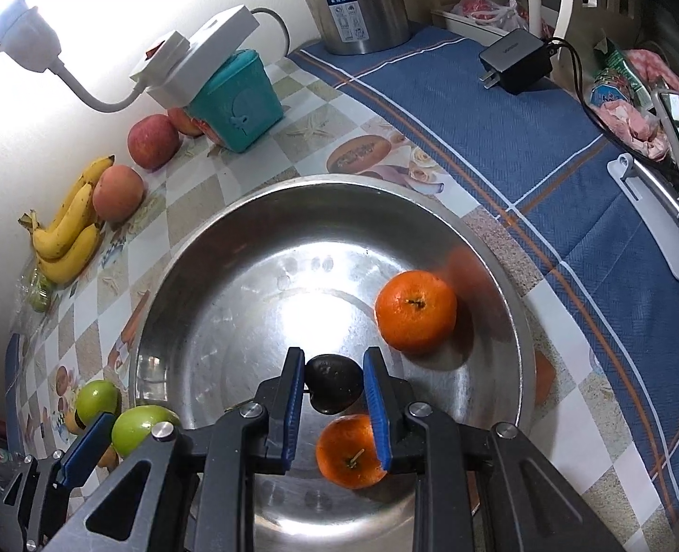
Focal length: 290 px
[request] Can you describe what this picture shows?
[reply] A robot gripper reaches over a big metal bowl holding orange citrus fruits, with a small dark fruit between its jaws, on a table with a patterned cloth, bananas and other fruit around it.
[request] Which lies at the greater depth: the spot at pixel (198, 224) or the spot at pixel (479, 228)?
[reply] spot at pixel (198, 224)
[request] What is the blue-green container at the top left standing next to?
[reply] A white power strip and some reddish fruit
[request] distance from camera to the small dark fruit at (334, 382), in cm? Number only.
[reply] 12.1
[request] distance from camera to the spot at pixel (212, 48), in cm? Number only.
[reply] 16.8
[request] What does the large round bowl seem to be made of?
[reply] Shiny metal
